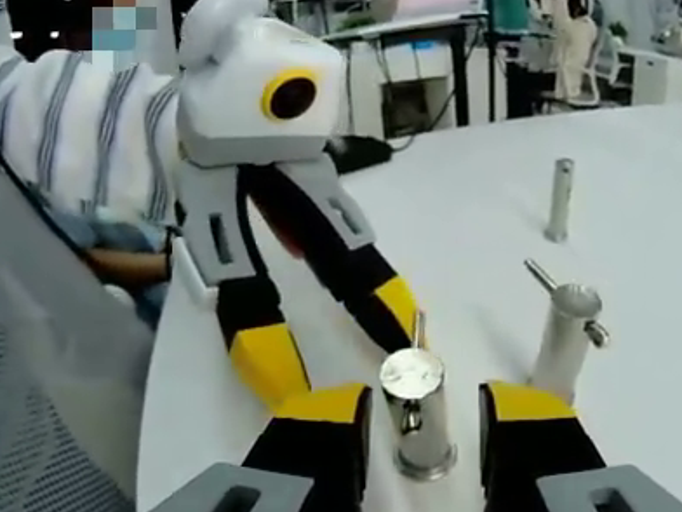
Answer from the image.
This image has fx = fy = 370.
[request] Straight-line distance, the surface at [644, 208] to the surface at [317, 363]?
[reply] Around 30.5cm.
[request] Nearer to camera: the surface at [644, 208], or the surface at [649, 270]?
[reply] The surface at [649, 270].
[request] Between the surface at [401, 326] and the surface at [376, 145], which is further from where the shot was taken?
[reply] The surface at [376, 145] is the farther one.
